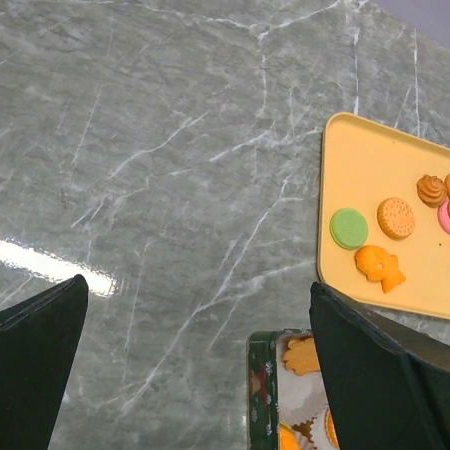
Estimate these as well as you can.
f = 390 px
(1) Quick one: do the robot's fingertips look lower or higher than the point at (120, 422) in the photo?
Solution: higher
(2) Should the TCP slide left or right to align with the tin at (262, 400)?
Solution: right
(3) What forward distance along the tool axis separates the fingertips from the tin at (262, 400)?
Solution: 25 mm
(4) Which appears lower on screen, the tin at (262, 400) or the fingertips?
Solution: the tin at (262, 400)
